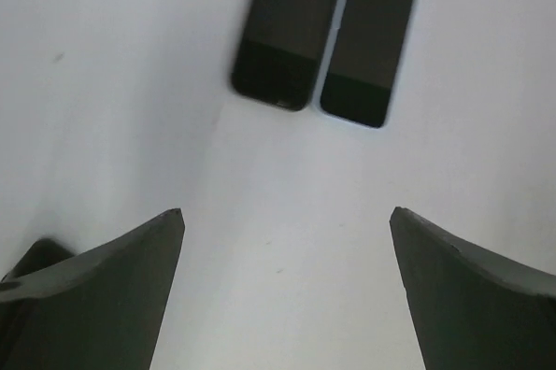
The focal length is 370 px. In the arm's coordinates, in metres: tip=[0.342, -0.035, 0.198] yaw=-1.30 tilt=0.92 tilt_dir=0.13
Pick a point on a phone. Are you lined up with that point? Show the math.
Phone: pixel (288, 24)
Spot straight below the gripper: (251, 191)
Offset right in the picture ≈ 0.034 m
Offset up in the picture ≈ 0.151 m
Picture right, in the arm's axes = (cos(yaw), sin(yaw)) = (cos(-1.30), sin(-1.30)) = (0.267, -0.964)
Picture up, in the arm's axes = (-sin(yaw), cos(yaw)) = (0.964, 0.267)
Move = offset right × picture right + offset up × picture up = 0.034 × (0.267, -0.964) + 0.151 × (0.964, 0.267) = (0.155, 0.008) m
New position = tip + move = (0.342, -0.035) + (0.155, 0.008) = (0.497, -0.027) m
Length of the move = √(0.155² + 0.008²) = 0.155 m
Lined up (within 0.02 m)? 0.155 ≥ 0.02, so no
